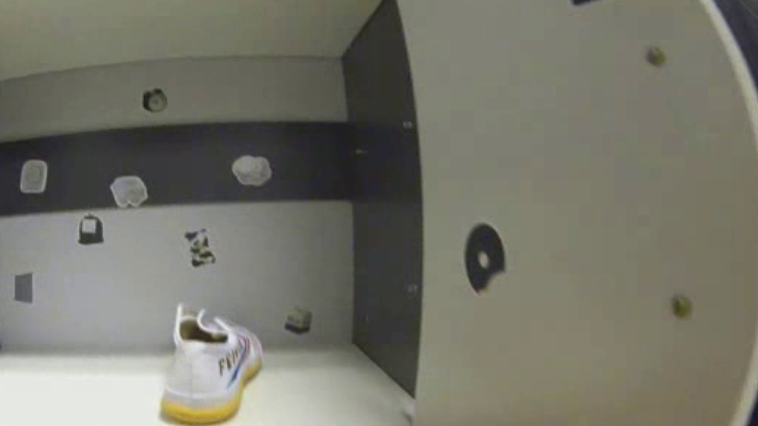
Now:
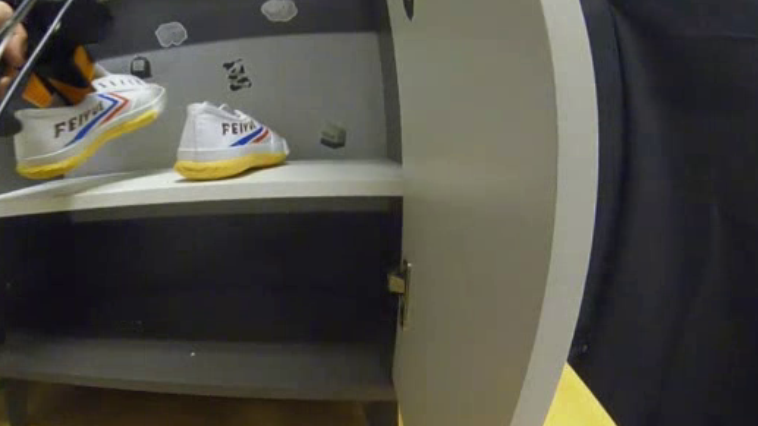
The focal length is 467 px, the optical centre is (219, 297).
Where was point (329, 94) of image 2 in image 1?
[297, 274]
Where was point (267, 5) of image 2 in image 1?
[239, 162]
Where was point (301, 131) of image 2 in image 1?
[266, 317]
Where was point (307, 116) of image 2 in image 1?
[272, 300]
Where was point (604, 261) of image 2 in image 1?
hidden
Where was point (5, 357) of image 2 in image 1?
out of view
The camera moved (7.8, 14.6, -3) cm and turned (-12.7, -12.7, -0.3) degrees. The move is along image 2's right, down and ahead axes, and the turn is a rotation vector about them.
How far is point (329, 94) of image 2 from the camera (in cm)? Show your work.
Match in image 1: (297, 274)
Lens distortion: too large to triangulate
Depth by eye ≈ 55.9 cm
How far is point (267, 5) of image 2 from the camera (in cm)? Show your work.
Match in image 1: (239, 162)
Lens distortion: too large to triangulate
Depth by eye ≈ 52.1 cm
